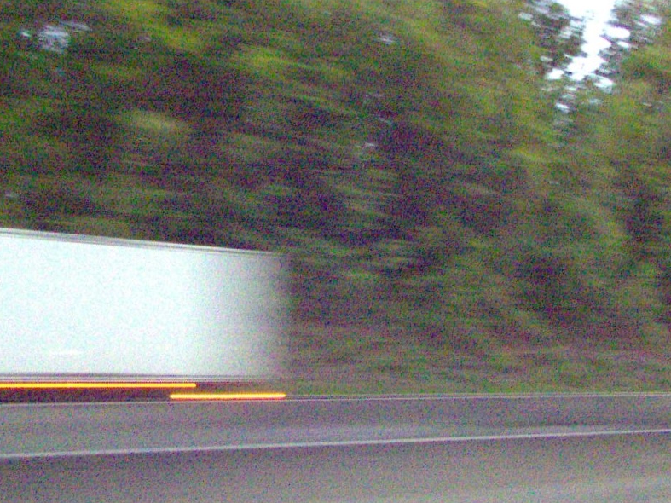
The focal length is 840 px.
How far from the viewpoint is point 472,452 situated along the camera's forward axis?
7.14m

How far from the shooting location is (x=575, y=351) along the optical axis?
4415cm

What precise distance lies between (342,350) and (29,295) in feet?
67.2

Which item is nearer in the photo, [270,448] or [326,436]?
[270,448]

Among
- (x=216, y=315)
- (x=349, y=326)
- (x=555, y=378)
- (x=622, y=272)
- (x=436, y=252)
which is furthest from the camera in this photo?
(x=622, y=272)

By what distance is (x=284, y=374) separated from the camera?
745 inches

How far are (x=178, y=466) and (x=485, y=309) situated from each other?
128ft

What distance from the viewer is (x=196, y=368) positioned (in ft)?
58.9

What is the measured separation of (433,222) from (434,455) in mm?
37566

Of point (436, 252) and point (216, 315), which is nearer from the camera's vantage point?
point (216, 315)

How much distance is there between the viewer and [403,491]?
674cm

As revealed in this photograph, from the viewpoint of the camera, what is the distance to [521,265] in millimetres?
45713

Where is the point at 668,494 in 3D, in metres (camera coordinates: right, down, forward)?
(3.36, 2.35, 8.27)

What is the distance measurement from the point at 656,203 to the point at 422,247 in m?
22.4

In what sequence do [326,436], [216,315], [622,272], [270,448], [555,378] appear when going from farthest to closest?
[622,272] → [555,378] → [216,315] → [326,436] → [270,448]

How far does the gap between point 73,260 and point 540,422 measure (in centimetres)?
1045

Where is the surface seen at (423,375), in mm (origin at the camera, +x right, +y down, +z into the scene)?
(3762, 5133, 35716)

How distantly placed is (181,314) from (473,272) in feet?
84.6

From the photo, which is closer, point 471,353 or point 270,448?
point 270,448

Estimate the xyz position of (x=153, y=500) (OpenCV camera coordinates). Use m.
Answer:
(-1.27, 1.65, 5.64)

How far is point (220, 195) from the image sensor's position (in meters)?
38.1

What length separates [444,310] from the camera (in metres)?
40.4

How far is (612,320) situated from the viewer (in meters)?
47.6
